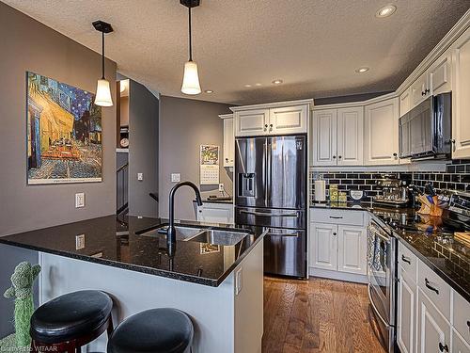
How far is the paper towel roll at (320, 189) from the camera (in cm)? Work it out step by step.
Edge pixels: (320, 179), (320, 201)
Actual size ≈ 30.1 cm
Size in pixels = 201 - 179 = 22 px
Focal length ≈ 260 px
Depth = focal length * actual size / size in pixels = 260 * 30.1 / 22 = 355.7 cm
